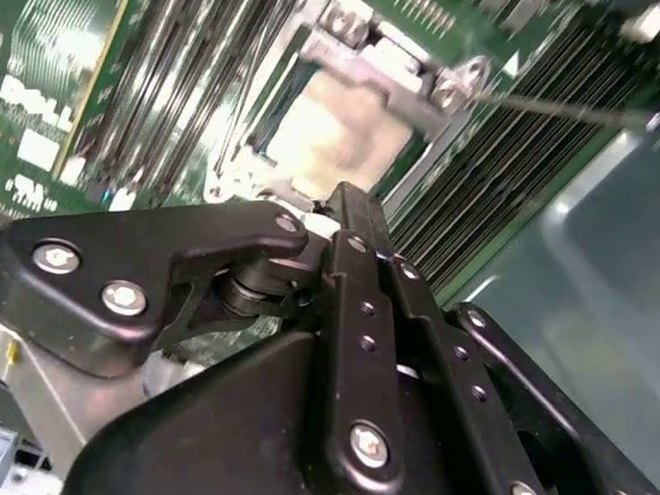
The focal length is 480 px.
Between the spot at pixel column 579, row 35 and the spot at pixel column 62, row 273, the one closer to the camera is the spot at pixel column 62, row 273.
Of the two, the spot at pixel column 319, row 197 and the spot at pixel column 211, row 348, the farther is the spot at pixel column 211, row 348.
Along the optical axis, the spot at pixel column 343, row 146 is offset behind the spot at pixel column 402, row 440 by 11.2 cm.
The spot at pixel column 343, row 146 and the spot at pixel column 211, row 348 sit about 12.7 cm from each other.
A straight line from the spot at pixel column 211, row 199 to the spot at pixel column 579, row 35 would be 14.7 cm long.
The vector from the spot at pixel column 319, row 197 to the spot at pixel column 62, row 273 has a length of 12.9 cm.
